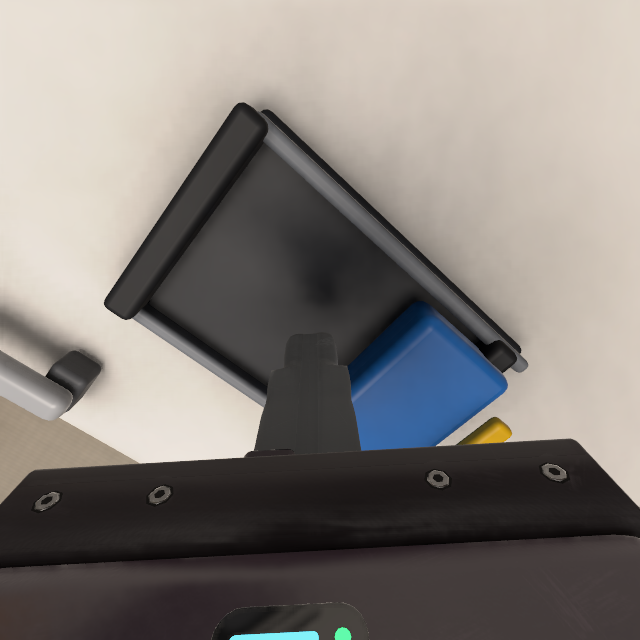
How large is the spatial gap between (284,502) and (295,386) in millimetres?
57

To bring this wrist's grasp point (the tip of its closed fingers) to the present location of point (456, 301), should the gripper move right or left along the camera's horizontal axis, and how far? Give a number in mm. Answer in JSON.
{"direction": "right", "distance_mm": 69}

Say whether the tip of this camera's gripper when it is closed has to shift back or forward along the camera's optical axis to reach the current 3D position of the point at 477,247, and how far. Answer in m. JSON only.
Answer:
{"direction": "forward", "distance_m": 0.023}

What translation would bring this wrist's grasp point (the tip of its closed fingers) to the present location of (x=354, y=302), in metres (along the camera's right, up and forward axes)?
(0.021, 0.024, 0.027)

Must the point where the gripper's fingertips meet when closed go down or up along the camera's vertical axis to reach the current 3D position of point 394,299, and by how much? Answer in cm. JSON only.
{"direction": "up", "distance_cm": 2.5}

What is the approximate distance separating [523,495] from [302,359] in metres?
0.09

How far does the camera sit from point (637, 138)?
0.17 m

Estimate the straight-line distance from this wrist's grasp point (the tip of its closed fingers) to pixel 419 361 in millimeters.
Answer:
51

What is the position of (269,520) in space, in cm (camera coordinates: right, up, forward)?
(-0.8, -3.3, 6.1)

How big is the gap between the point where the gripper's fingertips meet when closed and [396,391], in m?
0.05

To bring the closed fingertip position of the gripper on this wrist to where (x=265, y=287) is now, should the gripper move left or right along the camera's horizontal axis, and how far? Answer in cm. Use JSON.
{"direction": "left", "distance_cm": 2.4}

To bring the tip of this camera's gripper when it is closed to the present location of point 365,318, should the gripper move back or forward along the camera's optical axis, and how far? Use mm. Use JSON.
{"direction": "forward", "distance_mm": 31}

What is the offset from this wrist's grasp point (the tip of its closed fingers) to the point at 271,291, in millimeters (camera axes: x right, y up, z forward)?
(-21, 29, 25)

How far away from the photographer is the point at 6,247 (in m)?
0.19

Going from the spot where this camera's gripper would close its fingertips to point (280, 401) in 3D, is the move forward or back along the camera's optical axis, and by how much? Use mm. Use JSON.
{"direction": "back", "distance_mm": 50}

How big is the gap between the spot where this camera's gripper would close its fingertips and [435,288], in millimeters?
66

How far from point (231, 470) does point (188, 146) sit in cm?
15.1

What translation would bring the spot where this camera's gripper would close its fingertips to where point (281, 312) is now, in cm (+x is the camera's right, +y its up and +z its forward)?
(-1.6, 1.9, 3.0)

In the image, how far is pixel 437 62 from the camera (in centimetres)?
15.5

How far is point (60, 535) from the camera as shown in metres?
0.06
